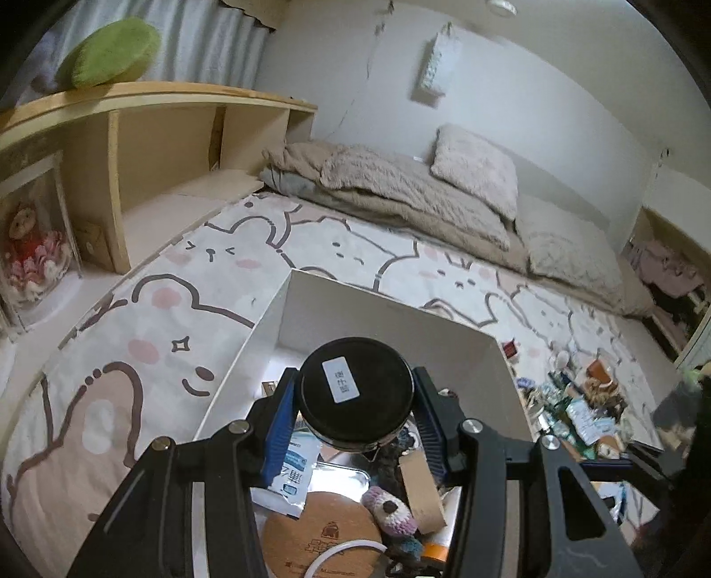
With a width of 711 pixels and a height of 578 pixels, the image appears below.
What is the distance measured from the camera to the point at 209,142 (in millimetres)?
727

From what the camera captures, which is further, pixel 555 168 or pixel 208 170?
pixel 555 168

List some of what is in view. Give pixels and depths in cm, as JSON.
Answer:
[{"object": "black round tin", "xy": [355, 396], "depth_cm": 10.4}]

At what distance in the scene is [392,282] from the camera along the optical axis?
571 millimetres

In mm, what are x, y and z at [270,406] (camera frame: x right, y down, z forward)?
(-30, 37, 91)

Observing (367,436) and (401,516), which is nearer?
(367,436)

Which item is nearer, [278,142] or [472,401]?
[472,401]

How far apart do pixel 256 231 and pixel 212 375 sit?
375 millimetres

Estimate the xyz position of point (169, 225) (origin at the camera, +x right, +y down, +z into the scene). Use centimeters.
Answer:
(-37.1, -16.3, 44.8)

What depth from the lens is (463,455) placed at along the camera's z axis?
0.07 metres

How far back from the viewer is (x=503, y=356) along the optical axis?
27.9 centimetres

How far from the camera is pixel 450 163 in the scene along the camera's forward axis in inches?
33.17

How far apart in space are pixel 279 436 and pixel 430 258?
687mm

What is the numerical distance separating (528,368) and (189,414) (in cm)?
55.2

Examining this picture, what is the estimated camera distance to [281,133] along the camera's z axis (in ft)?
2.49

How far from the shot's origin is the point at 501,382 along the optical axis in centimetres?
26.7

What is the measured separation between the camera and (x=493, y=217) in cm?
86.9

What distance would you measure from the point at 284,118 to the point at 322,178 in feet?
0.91
